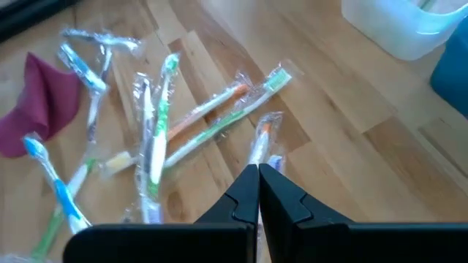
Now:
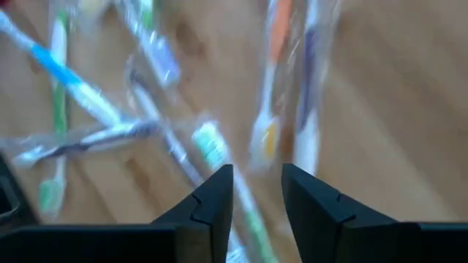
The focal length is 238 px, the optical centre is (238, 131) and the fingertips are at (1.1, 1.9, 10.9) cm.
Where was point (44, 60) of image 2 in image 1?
[59, 191]
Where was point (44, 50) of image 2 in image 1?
[63, 184]
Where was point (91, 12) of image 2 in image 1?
[113, 170]
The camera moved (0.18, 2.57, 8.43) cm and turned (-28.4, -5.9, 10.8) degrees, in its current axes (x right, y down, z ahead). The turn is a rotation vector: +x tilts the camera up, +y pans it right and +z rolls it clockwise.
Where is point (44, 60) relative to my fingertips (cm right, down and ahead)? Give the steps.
Same point in image 1: (59, 191)
Lens distortion: small
Without the rotation = (59, 191) rotated by (28.4, 5.9, -10.8) degrees = (101, 99)
Parallax in x = 101 - 44 = 57 px
Pixels from centre = 101 - 238 = -137 px
Depth = (focal length · move right - pixels from centre · move ahead) / parallax = (238 · 0.18 - (-137) · 8.43) / 57 = (42.84 - (-1154.91)) / 57 = 1197.75 / 57 = 21.0 cm
Right of the camera ≈ -17.4 cm
Down from the camera ≈ -6.3 cm
Offset = (right, down, depth) - fingertips = (-17.4, -6.3, 21.0) - (1.1, 1.9, 10.9) = (-18.5, -8.2, 10.1) cm
Would the fingertips close on that exact spot? no
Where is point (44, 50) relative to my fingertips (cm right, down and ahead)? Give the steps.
Same point in image 1: (63, 184)
Lens distortion: small
Without the rotation = (63, 184) rotated by (28.4, 5.9, -10.8) degrees = (102, 92)
Parallax in x = 102 - 44 = 58 px
Pixels from centre = 102 - 238 = -136 px
Depth = (focal length · move right - pixels from centre · move ahead) / parallax = (238 · 0.18 - (-136) · 8.43) / 58 = (42.84 - (-1146.48)) / 58 = 1189.32 / 58 = 20.5 cm
Right of the camera ≈ -17.0 cm
Down from the camera ≈ -7.1 cm
Offset = (right, down, depth) - fingertips = (-17.0, -7.1, 20.5) - (1.1, 1.9, 10.9) = (-18.1, -9.0, 9.6) cm
Would the fingertips close on that exact spot? no
